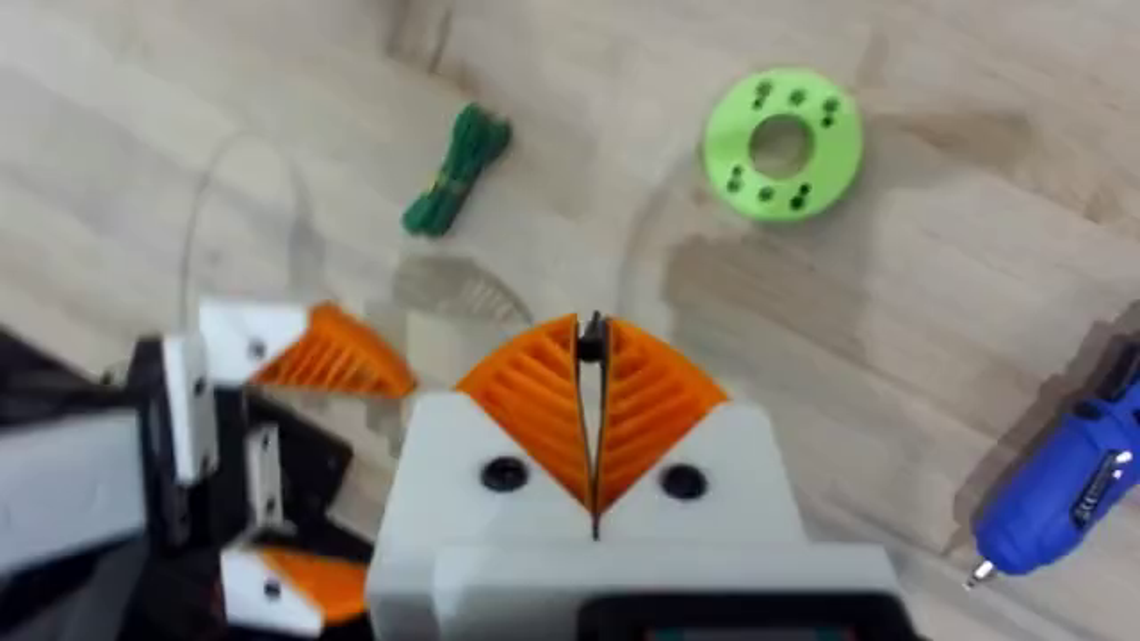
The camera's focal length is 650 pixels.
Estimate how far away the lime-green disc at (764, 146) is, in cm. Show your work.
True size ≈ 8.9 cm
Endpoints: (702, 146), (861, 146)
Size in the image = 861 − 702 = 159 px
Distance = focal length × true size / size in the image = 650 × 8.9 / 159 = 36.4 cm
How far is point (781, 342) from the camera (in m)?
0.424
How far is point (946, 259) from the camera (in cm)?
39.3
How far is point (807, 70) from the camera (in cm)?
38.9
